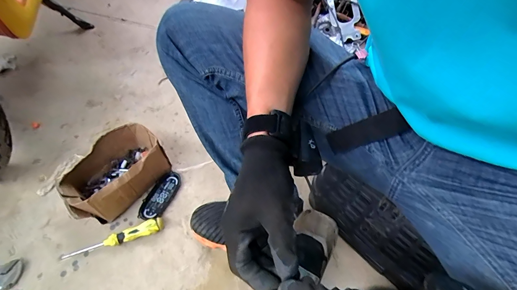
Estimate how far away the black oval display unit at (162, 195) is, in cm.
65.9
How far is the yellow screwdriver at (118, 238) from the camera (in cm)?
58.6
